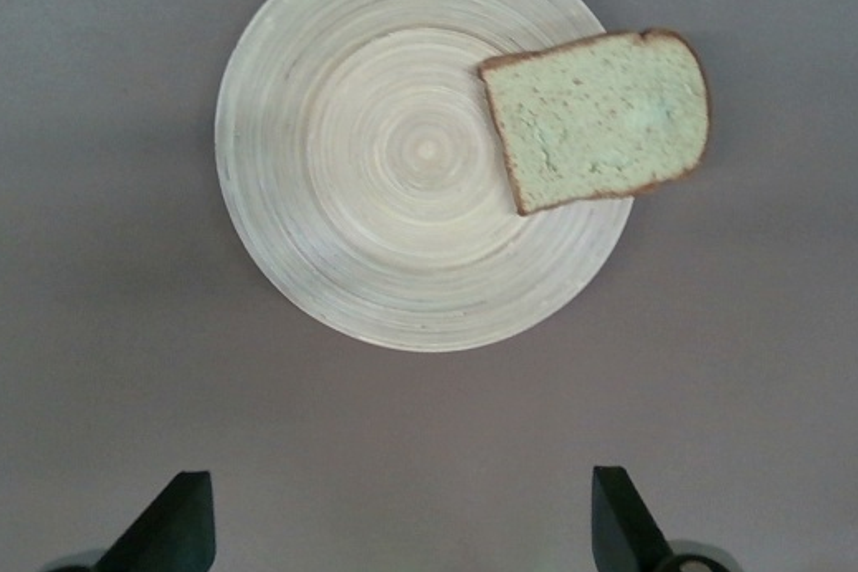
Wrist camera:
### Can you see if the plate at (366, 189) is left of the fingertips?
yep

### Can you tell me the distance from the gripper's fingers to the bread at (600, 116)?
Around 32.3 cm, I'd say.

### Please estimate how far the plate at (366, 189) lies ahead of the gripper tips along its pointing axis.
Estimated 33.7 cm.

